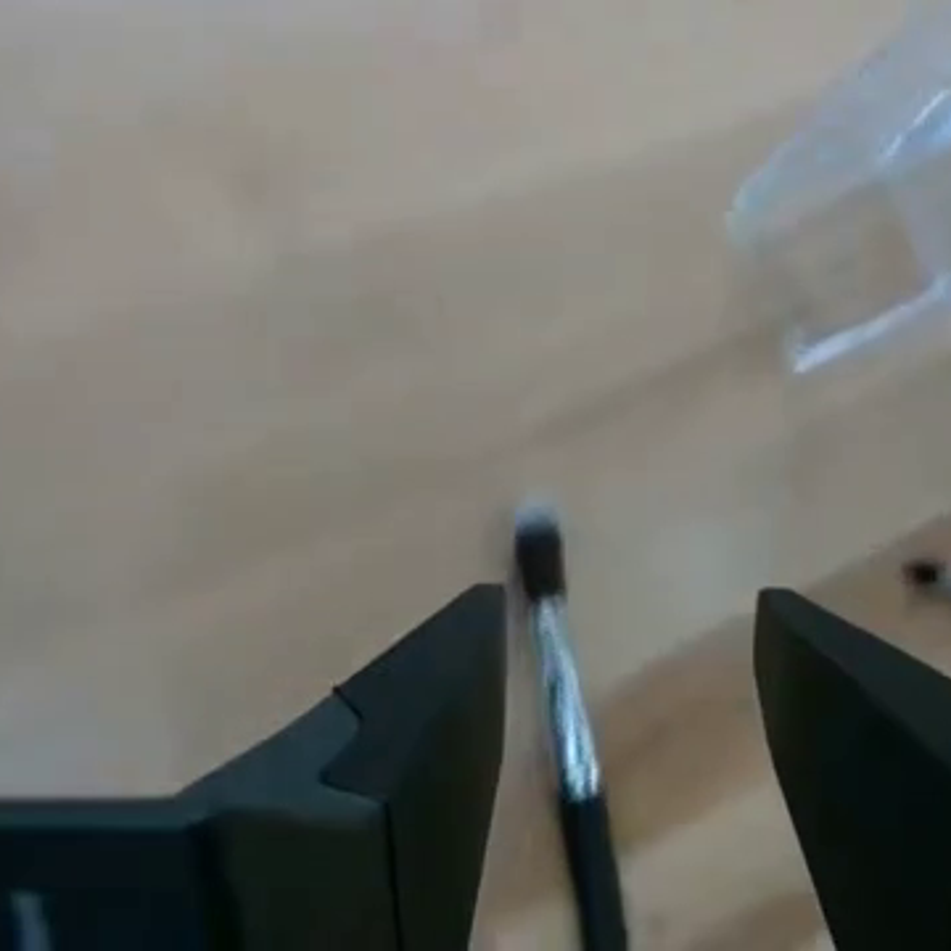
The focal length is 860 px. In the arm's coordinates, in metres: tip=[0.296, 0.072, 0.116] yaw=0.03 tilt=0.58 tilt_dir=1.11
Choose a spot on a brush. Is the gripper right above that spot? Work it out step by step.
Brush: pixel (582, 807)
Going straight down, the gripper lands at: (478, 625)
Error right in the picture ≈ 0.028 m
Error up in the picture ≈ -0.047 m
Picture right, in the arm's axes = (cos(yaw), sin(yaw)) = (cos(0.03), sin(0.03)) = (1.000, 0.030)
Picture up, in the arm's axes = (-sin(yaw), cos(yaw)) = (-0.030, 1.000)
Move = error right × picture right + error up × picture up = 0.028 × (1.000, 0.030) + (-0.047) × (-0.030, 1.000) = (0.029, -0.046) m
New position = tip + move = (0.296, 0.072) + (0.029, -0.046) = (0.325, 0.026) m
Length of the move = √(0.029² + (-0.046)²) = 0.054 m
Lined up (within 0.02 m)? 0.054 ≥ 0.02, so no
